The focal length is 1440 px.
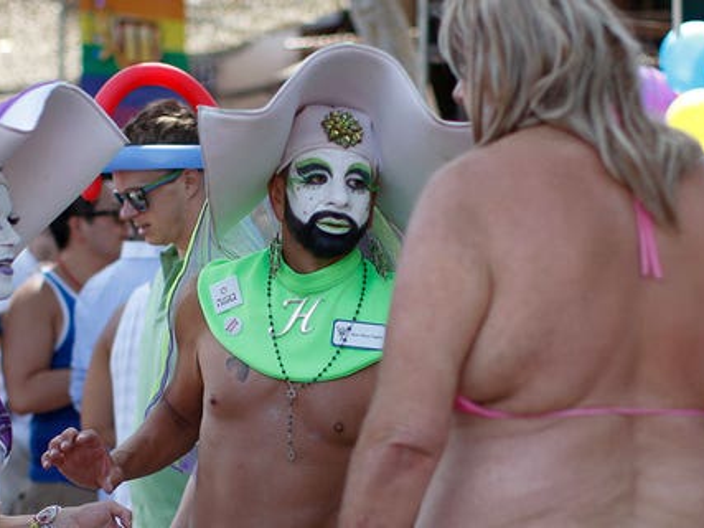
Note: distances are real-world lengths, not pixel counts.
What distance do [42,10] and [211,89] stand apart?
10.7 feet

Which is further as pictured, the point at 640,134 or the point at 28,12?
the point at 28,12

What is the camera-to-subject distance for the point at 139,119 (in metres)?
4.45

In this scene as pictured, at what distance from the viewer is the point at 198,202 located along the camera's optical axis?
4408 millimetres

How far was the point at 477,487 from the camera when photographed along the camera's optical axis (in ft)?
8.04

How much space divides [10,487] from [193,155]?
2175 millimetres

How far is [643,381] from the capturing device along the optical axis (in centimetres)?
242

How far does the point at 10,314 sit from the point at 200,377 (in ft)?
7.54

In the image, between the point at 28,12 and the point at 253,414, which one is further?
the point at 28,12

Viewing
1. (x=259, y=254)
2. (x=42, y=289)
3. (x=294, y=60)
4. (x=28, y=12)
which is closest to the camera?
(x=259, y=254)

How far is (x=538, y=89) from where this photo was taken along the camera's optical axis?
243 centimetres

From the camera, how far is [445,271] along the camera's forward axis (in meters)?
2.35

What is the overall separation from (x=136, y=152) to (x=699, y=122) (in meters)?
2.17

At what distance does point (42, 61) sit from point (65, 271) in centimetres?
892

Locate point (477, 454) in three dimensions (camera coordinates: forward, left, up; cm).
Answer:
(246, -21, -32)

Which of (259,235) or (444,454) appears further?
(259,235)

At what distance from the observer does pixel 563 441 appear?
2396mm

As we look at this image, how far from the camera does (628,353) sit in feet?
7.89

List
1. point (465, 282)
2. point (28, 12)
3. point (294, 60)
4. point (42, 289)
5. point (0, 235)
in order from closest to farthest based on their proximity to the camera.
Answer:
point (465, 282) < point (0, 235) < point (42, 289) < point (294, 60) < point (28, 12)

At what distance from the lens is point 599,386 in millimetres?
2402

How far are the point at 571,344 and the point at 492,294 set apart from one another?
0.50ft

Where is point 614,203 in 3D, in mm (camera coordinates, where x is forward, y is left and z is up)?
(2419, -438, 101)

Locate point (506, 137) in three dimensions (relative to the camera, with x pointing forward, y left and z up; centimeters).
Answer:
(248, -27, 22)
